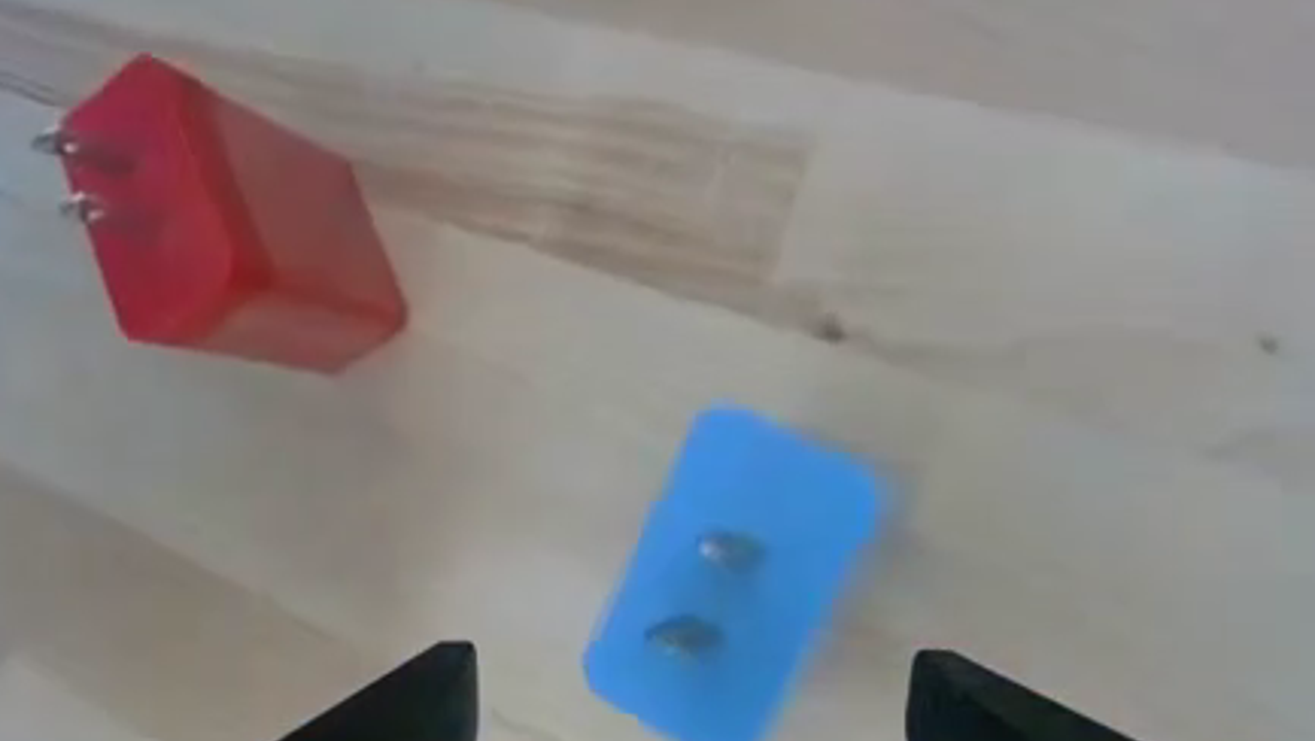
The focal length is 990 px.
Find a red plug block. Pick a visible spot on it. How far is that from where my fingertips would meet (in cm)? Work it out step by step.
Where the fingertips would meet: pixel (689, 689), depth ≈ 11.0 cm
Red plug block: pixel (229, 211), depth ≈ 16.9 cm
Ahead = object depth - fingertip depth = 16.9 - 11.0 = 5.9 cm
Right of the fingertips ≈ -7.4 cm
Down from the fingertips ≈ -7.2 cm
Straight-line distance = sqrt(ahead^2 + right^2 + down^2) = sqrt(5.9^2 + (-7.4)^2 + (-7.2)^2) = 11.9 cm
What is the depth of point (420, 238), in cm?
21.5
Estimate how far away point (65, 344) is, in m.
0.256
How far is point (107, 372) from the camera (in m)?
0.250
